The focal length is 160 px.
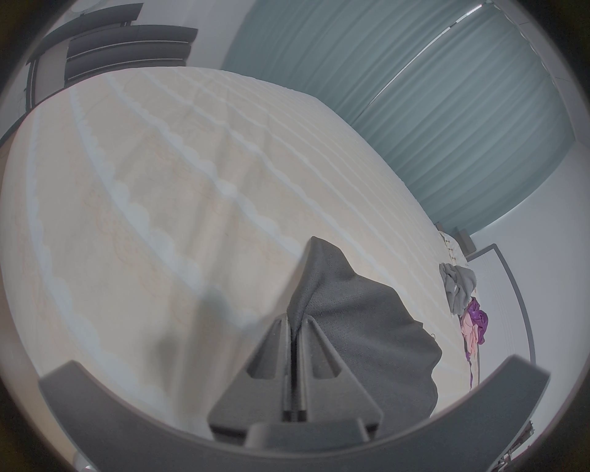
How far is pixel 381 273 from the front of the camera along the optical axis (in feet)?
0.70

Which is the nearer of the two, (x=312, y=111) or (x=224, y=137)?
(x=224, y=137)

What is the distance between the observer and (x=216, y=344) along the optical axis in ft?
0.26

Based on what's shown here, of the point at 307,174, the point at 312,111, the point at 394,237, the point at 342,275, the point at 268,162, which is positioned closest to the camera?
the point at 342,275

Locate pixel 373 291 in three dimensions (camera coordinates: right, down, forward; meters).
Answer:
(0.086, 0.060, 0.158)

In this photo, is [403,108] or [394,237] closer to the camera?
[394,237]

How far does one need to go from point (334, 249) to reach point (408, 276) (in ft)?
0.72

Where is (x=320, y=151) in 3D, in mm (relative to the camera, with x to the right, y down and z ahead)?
(56, -177, 308)

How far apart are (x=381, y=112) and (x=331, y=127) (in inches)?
37.57

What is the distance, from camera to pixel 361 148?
64.1 centimetres

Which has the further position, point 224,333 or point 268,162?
point 268,162

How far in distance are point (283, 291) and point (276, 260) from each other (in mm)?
26

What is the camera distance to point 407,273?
0.27 meters

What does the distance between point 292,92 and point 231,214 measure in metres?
0.84

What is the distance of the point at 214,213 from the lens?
118mm

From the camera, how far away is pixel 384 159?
48.58 inches

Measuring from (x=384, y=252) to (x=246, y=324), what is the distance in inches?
9.54

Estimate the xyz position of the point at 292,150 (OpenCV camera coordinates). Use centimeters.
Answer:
(-0.3, -14.1, 24.3)

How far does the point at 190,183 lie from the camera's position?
0.12m

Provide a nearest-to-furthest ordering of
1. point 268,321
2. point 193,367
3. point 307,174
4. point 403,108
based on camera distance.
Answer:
point 193,367, point 268,321, point 307,174, point 403,108

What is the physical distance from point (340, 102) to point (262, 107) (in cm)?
127.9

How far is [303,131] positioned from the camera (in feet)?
1.05

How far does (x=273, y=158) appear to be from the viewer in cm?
19.9
